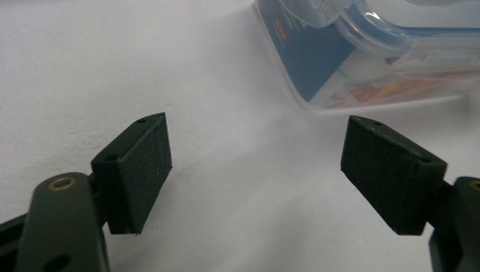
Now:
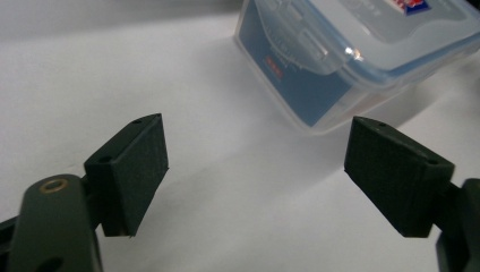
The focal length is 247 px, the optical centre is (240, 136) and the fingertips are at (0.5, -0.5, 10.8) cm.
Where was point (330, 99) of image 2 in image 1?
[330, 65]
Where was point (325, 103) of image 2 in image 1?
[325, 72]
